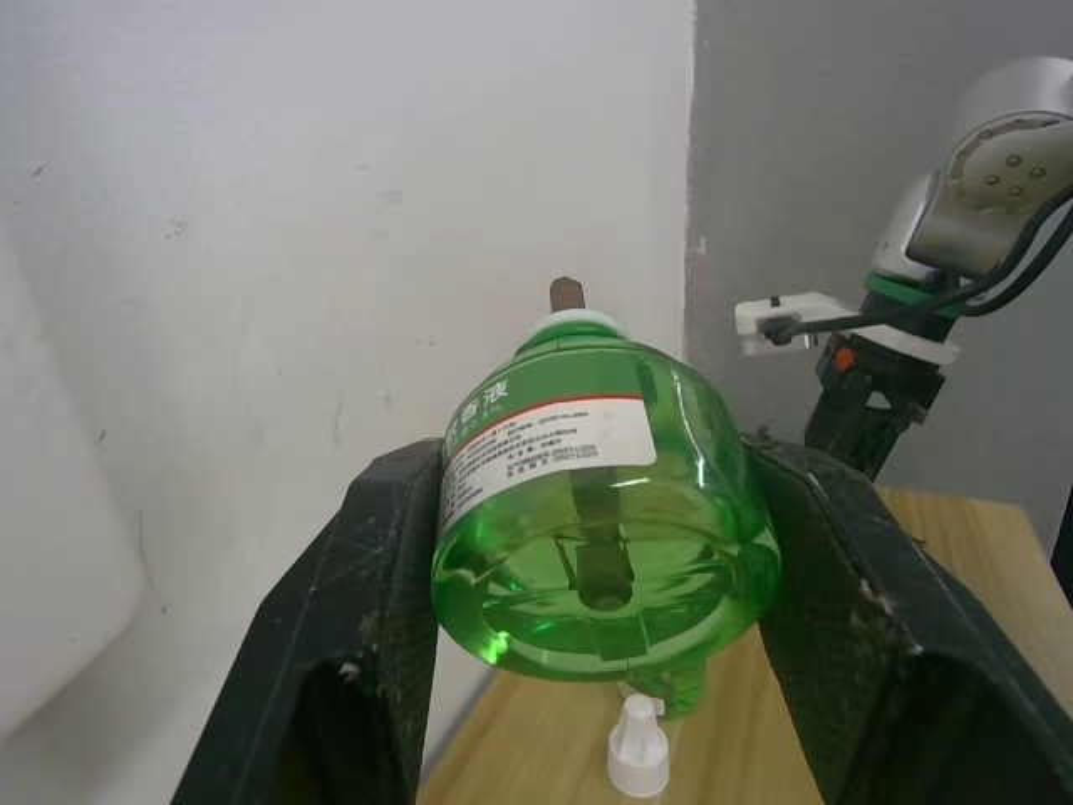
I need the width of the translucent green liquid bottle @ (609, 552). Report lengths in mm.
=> 45
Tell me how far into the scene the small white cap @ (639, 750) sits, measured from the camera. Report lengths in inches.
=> 10.8
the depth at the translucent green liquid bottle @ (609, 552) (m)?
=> 0.073
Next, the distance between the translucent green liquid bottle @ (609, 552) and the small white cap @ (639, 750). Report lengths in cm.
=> 24.3
